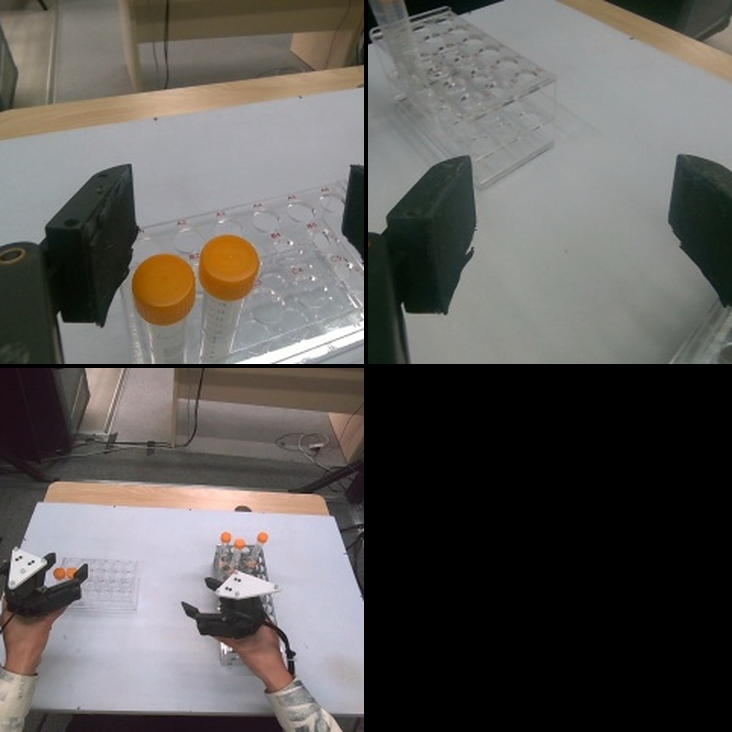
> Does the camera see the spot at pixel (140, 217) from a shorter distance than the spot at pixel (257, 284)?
No
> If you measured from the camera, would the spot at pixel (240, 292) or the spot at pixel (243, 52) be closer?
The spot at pixel (240, 292)
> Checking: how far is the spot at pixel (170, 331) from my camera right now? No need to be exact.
Around 5 inches
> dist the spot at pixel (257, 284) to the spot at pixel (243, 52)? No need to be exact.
Around 91 inches
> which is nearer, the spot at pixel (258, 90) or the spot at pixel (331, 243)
The spot at pixel (331, 243)
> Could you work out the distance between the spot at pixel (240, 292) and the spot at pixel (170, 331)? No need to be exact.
Around 1 inch
